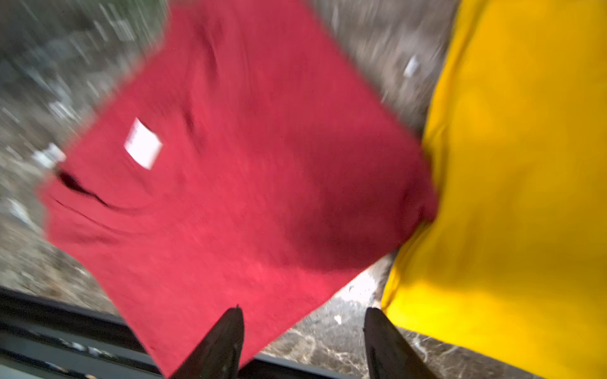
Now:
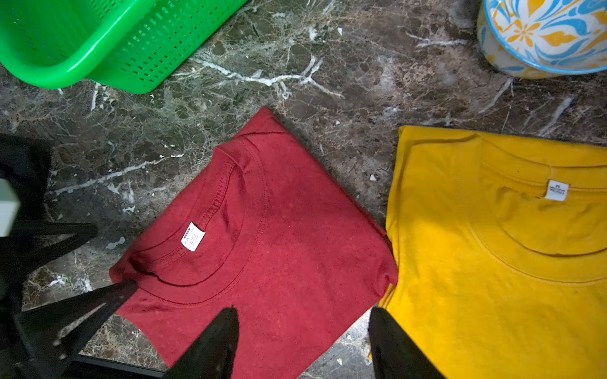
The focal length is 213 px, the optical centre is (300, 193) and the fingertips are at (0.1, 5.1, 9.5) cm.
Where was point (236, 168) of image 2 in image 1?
[204, 41]
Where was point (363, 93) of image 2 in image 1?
out of view
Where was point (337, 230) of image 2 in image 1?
[350, 140]
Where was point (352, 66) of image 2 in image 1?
out of view
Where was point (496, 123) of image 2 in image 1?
out of view
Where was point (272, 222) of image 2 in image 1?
[255, 124]
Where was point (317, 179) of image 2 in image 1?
[326, 63]
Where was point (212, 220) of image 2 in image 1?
[168, 119]
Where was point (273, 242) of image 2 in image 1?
[256, 154]
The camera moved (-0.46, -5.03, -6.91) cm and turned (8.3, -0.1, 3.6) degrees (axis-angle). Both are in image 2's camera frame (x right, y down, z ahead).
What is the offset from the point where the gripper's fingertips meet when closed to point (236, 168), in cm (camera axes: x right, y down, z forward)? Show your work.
In image 1: (204, 41)
Lens distortion: small
Without the rotation = (204, 41) rotated by (-8.3, 0.1, -3.6) degrees = (205, 89)
Parallax in y = 89 - 168 = -79 px
Pixels from centre = 89 - 193 = -104 px
Depth = (focal length * move down - pixels from centre * move ahead) / parallax = (213 * (-5.03) - (-104) * (-6.91)) / (-79) = (-1071.39 - 718.64) / (-79) = -1790.03 / (-79) = 22.7 cm
Right of the camera ~ -6.8 cm
Down from the camera ~ -2.5 cm
Offset = (right, down, depth) - fingertips = (-6.8, -2.5, 22.7) - (0.1, 5.1, 9.5) = (-6.9, -7.6, 13.2) cm
Between the fingers? no
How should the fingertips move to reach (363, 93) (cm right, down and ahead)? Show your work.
In image 1: out of view, so can't triangulate
Estimated depth ~ 23.3 cm
Right of the camera ~ 7.0 cm
Down from the camera ~ -10.3 cm
Offset = (right, down, depth) - fingertips = (7.0, -10.3, 23.3) - (0.1, 5.1, 9.5) = (6.9, -15.4, 13.8) cm
Between the fingers? no
